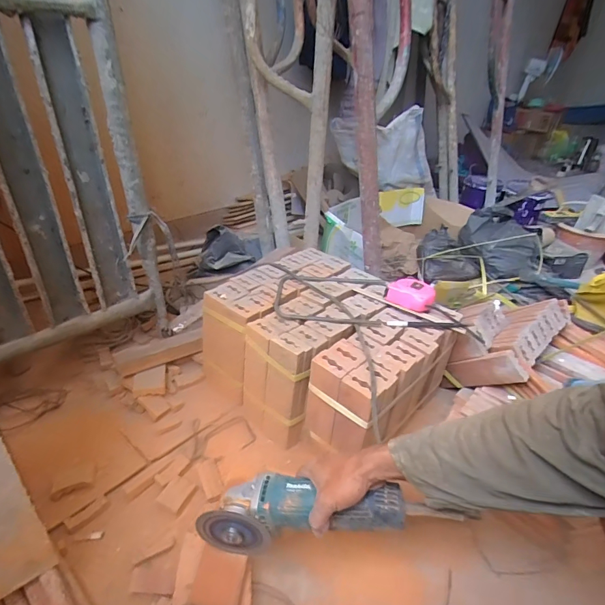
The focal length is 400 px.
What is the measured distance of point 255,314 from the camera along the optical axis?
758 millimetres

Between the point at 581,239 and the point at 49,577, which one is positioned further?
the point at 581,239

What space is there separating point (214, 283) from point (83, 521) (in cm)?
62.9

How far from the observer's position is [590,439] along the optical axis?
36.1 cm

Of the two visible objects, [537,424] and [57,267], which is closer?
[537,424]

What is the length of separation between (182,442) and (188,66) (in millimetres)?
974

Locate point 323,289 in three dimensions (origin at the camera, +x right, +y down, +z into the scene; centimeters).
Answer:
(4.4, -2.9, 84.6)

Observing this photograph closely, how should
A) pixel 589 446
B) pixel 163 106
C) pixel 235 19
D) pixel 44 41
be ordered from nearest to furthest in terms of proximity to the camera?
pixel 589 446 < pixel 44 41 < pixel 235 19 < pixel 163 106

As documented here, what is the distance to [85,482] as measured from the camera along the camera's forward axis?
0.67 m

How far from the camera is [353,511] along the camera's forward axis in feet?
1.64

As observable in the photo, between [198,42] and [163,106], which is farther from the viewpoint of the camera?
[163,106]

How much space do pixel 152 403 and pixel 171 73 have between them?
3.027 ft

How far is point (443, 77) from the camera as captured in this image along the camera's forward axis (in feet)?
5.75

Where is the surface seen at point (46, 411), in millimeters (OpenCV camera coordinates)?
(-516, 219, 797)

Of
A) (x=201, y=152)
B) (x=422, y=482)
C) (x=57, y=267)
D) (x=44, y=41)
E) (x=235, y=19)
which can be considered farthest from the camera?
(x=201, y=152)

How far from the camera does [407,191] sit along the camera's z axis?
1529 millimetres

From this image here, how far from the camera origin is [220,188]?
1.59m

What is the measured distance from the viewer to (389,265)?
1312mm

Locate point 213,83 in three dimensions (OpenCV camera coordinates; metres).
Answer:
(-0.246, -0.604, 1.092)

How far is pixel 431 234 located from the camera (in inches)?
51.72

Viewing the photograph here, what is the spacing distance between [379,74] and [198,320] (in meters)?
1.27

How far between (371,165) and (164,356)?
62.2 cm

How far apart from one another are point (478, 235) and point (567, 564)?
0.93 meters
